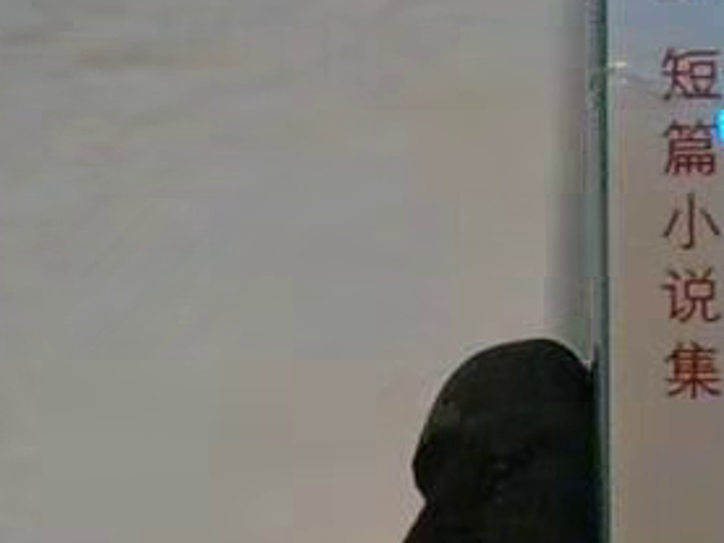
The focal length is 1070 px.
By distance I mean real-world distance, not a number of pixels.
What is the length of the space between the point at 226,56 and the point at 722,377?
0.619 metres

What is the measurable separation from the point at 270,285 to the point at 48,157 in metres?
0.225

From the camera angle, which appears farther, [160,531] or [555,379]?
[160,531]

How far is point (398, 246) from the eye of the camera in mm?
448

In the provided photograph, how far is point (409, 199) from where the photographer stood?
47.2cm

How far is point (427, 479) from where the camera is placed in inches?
3.02

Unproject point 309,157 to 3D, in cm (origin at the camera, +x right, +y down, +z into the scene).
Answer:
(-2.3, -5.4, 53.0)

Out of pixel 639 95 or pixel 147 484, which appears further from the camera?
pixel 147 484

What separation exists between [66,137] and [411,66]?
0.208 m

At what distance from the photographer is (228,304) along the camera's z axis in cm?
45.9

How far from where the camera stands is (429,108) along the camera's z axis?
1.722ft

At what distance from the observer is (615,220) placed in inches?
2.45

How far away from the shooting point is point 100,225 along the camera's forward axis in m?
0.547

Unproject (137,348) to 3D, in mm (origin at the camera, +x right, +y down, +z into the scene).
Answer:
(-90, 33, 456)

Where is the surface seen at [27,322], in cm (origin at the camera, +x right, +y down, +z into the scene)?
(-14.5, 2.4, 50.2)

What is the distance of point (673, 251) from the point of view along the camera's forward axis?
0.061 meters

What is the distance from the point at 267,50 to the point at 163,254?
0.184 meters

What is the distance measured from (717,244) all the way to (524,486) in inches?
0.83

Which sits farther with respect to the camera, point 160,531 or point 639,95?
point 160,531

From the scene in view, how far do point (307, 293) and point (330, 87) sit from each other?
169 millimetres

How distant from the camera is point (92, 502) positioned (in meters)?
0.392
